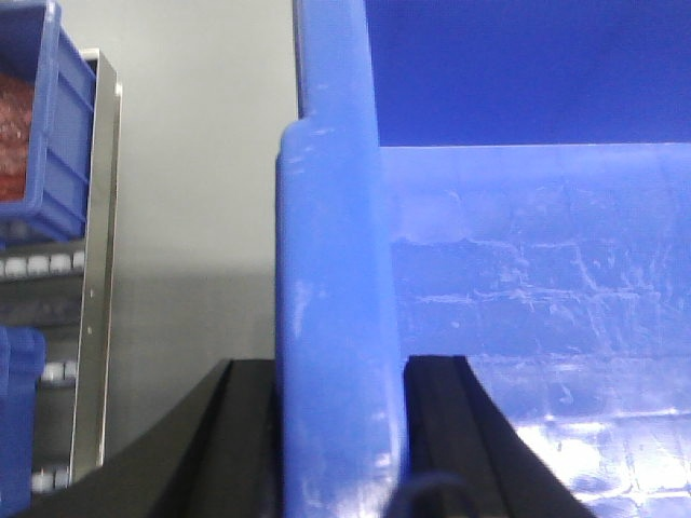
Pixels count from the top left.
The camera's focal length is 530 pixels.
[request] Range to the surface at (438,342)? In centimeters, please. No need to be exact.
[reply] 27
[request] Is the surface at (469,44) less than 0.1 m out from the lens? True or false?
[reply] False.
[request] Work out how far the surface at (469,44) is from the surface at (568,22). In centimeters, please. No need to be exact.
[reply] 5
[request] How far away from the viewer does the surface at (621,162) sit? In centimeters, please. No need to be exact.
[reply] 32
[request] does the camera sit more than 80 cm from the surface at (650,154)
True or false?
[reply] False.
